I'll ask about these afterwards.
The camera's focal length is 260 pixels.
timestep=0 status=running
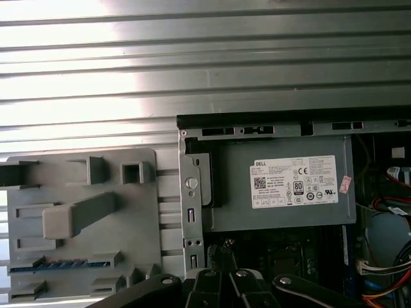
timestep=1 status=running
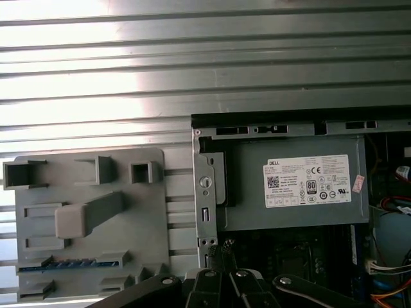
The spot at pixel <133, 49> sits 384 mm from the camera.
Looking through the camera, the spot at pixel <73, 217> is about 232 mm away.
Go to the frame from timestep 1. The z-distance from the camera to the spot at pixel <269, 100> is 384 mm.
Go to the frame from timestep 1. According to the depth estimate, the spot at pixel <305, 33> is 388 mm from the camera.
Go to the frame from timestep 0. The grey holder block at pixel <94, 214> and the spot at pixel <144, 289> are 228 mm apart.
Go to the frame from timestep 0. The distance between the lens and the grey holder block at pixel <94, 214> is 299 mm.
